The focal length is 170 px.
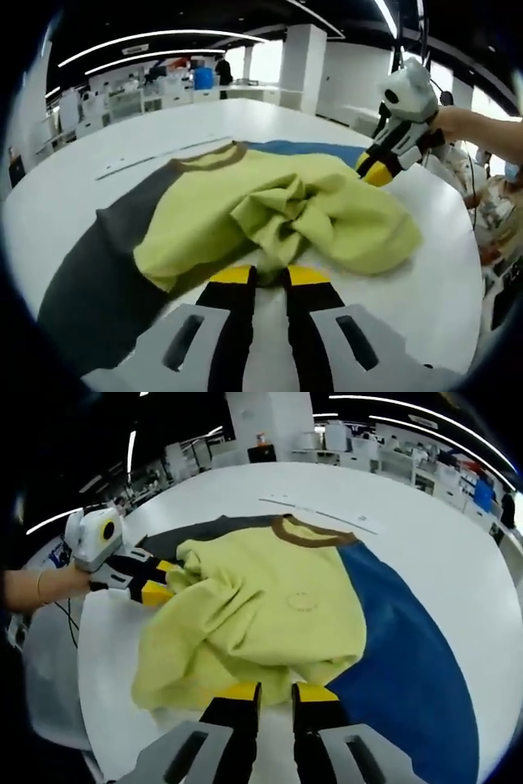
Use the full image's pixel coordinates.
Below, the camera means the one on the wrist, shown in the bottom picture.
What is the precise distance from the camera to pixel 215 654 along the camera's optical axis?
146 millimetres

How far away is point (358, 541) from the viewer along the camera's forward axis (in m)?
0.217

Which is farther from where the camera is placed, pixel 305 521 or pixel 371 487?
pixel 371 487

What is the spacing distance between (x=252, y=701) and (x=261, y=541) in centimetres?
22.2

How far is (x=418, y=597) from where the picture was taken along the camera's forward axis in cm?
14.0

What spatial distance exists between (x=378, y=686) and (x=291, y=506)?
0.348 m

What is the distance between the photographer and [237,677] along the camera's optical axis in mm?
131

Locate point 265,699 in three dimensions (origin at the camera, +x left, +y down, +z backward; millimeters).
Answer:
(-2, 85, -115)

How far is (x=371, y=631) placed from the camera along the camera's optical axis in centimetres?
12.9

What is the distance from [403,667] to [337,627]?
73 millimetres

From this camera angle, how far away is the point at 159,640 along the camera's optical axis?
0.131 meters

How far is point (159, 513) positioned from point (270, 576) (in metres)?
0.720

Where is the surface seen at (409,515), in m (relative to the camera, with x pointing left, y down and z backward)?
(-0.327, -0.175, -0.265)

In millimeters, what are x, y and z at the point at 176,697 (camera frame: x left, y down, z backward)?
(80, 97, -123)

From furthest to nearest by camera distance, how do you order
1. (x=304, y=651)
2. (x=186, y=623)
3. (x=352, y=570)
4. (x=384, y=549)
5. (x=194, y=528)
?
(x=194, y=528) → (x=384, y=549) → (x=352, y=570) → (x=186, y=623) → (x=304, y=651)

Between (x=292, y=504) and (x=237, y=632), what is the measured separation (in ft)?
1.012

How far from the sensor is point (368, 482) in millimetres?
440

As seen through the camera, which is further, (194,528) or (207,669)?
(194,528)

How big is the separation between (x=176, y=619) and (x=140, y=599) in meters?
0.090

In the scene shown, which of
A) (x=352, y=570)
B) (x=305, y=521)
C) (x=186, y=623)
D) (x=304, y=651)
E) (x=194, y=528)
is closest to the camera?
(x=304, y=651)

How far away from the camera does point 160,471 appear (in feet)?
12.144

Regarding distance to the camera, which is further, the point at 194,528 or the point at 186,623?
the point at 194,528

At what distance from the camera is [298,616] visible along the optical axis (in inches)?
6.08
